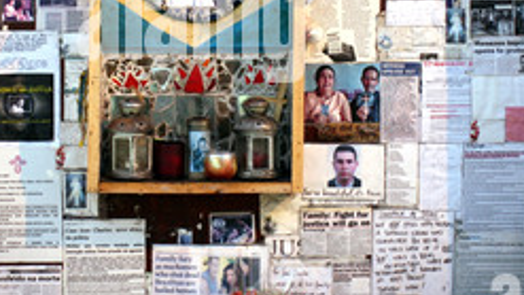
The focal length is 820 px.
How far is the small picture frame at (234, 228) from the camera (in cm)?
327.1
